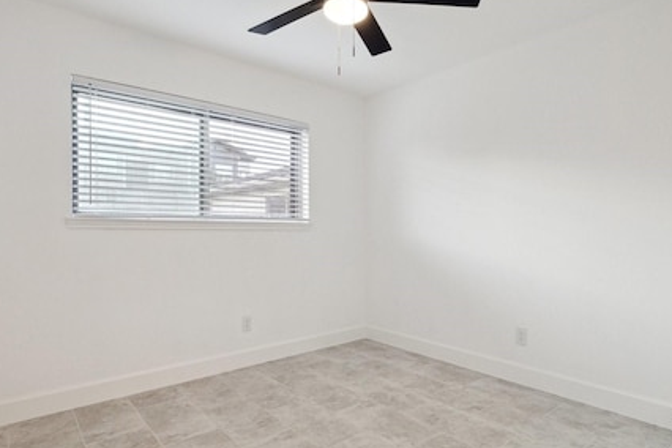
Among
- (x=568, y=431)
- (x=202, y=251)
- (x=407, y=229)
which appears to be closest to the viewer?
(x=568, y=431)

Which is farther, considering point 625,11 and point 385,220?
point 385,220

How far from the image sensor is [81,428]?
2432 millimetres

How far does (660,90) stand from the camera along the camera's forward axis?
2271 millimetres

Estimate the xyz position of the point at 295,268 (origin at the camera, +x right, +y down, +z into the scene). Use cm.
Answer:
(-35, 42, 382)

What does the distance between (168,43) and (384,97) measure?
1.96 metres

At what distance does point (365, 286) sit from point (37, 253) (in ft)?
8.95

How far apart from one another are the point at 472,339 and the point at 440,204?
3.83 feet

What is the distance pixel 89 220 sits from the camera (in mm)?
2816

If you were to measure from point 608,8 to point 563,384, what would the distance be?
2.41 m

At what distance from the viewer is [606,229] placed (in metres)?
2.49

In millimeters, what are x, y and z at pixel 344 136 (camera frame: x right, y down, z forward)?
(108, -868, 4209)

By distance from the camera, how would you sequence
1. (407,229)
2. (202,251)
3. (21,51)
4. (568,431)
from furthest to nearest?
(407,229)
(202,251)
(21,51)
(568,431)

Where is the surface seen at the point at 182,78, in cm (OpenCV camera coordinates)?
(-112, -107, 322)

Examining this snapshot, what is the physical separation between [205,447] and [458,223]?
2.41 metres

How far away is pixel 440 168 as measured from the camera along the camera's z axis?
141 inches

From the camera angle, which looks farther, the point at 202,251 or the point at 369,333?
the point at 369,333

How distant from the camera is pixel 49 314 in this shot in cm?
268

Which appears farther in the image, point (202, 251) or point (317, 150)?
point (317, 150)

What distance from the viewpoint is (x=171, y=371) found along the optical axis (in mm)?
3076

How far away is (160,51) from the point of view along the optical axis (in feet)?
10.3

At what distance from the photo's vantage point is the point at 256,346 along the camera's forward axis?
3531 millimetres

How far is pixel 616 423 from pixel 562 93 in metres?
2.10
